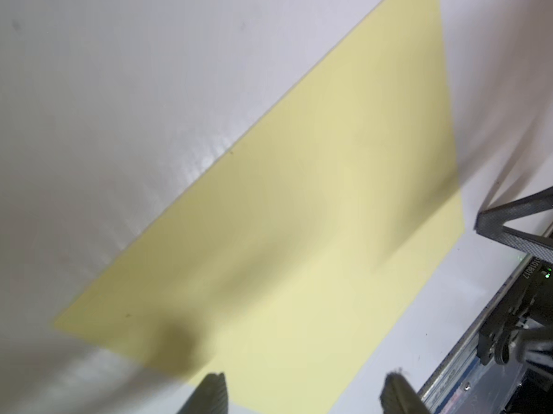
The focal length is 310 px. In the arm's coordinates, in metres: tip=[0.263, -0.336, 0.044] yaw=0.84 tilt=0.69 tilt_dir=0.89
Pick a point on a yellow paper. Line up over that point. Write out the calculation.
Yellow paper: at (274, 274)
Going straight down, the gripper lands at: (258, 334)
Gap right in the image ~ 0.008 m
Gap up in the image ~ 0.022 m
Image right, in the arm's axes = (cos(yaw), sin(yaw)) = (cos(0.84), sin(0.84)) = (0.667, 0.745)
Image up, in the arm's axes = (-sin(yaw), cos(yaw)) = (-0.745, 0.667)
Move = gap right * image right + gap up * image up = 0.008 * (0.667, 0.745) + 0.022 * (-0.745, 0.667) = (-0.011, 0.021) m
Target = tip + move = (0.263, -0.336) + (-0.011, 0.021) = (0.252, -0.315) m
Length of the move = sqrt((-0.011)**2 + 0.021**2) = 0.024 m
Lined up before moving (within 0.02 m)? 0.024 >= 0.02, so no
